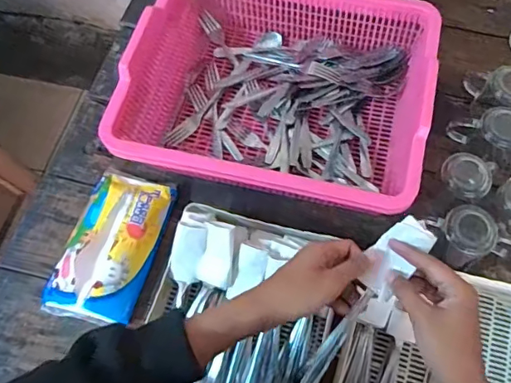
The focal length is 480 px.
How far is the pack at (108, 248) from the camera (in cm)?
60.7
